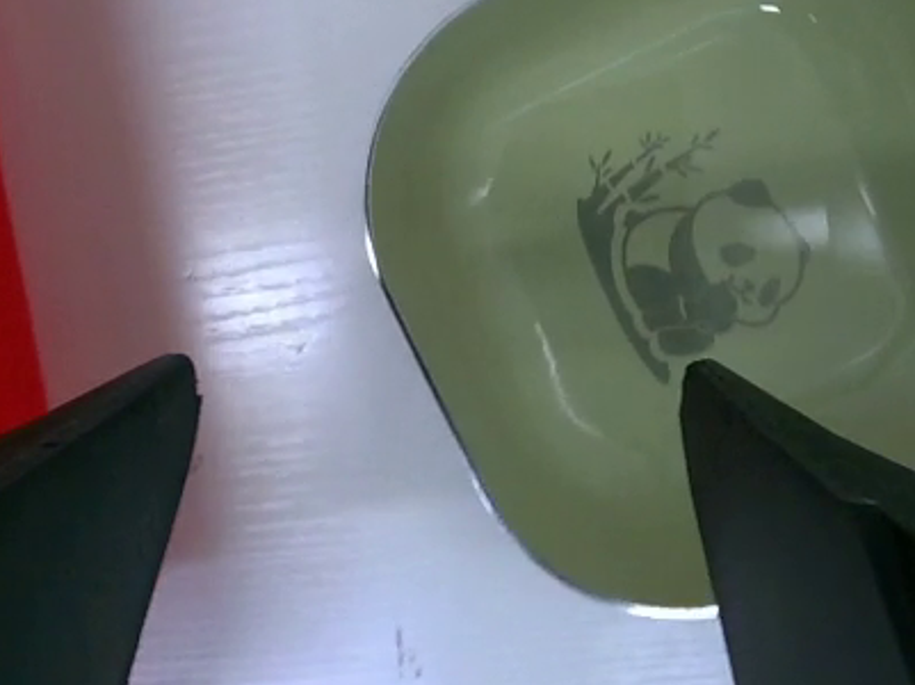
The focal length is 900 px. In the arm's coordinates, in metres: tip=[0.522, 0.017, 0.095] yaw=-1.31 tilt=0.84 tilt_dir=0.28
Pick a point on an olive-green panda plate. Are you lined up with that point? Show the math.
Olive-green panda plate: at (751, 133)
Going straight down, the gripper lands at: (456, 332)
Gap right in the picture ≈ 0.073 m
Gap up in the picture ≈ 0.050 m
Picture right, in the arm's axes = (cos(yaw), sin(yaw)) = (cos(-1.31), sin(-1.31)) = (0.258, -0.966)
Picture up, in the arm's axes = (-sin(yaw), cos(yaw)) = (0.966, 0.258)
Move = gap right × picture right + gap up × picture up = 0.073 × (0.258, -0.966) + 0.050 × (0.966, 0.258) = (0.067, -0.058) m
New position = tip + move = (0.522, 0.017) + (0.067, -0.058) = (0.589, -0.041) m
Distance to move = √(0.067² + (-0.058)²) = 0.089 m
Lined up (within 0.02 m)? 0.089 ≥ 0.02, so no
